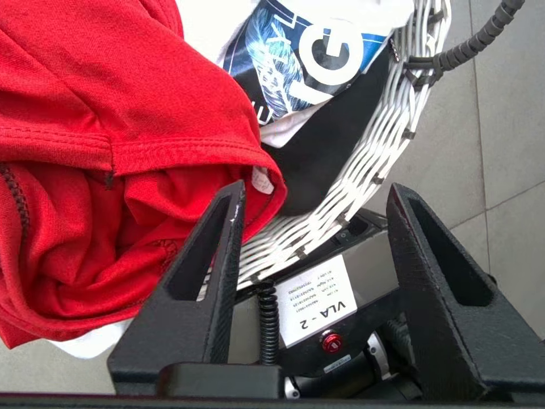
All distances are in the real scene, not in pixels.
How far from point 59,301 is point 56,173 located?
7.8 cm

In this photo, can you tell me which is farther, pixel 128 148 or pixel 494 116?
pixel 494 116

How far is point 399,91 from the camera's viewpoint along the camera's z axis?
0.295 metres

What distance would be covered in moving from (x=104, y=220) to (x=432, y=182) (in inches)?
29.73

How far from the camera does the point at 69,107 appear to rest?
0.529 ft

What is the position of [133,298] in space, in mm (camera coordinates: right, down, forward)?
(-83, 56, 222)

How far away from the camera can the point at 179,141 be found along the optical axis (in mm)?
182

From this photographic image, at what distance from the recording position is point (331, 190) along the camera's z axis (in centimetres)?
32.3

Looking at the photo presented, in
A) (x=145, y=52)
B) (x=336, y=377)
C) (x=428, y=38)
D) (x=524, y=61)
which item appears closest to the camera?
(x=145, y=52)

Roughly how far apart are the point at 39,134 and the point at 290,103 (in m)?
0.159

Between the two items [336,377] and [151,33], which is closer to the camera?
[151,33]

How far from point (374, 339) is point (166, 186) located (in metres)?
0.475

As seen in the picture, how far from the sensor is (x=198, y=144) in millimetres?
184

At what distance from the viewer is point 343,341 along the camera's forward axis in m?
0.494

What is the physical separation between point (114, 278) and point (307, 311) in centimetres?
28.8

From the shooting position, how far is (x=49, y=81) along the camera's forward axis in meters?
0.155

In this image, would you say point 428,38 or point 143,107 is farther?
point 428,38

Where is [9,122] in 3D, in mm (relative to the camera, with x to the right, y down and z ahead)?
(-106, -33, 151)

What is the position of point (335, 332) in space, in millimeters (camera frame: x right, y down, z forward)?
(83, 169, 483)

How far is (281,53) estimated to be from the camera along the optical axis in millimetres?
260

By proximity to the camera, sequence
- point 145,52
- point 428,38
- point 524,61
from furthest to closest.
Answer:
point 524,61
point 428,38
point 145,52

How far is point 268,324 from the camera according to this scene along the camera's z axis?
40.7 cm

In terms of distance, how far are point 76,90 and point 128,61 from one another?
0.025 metres
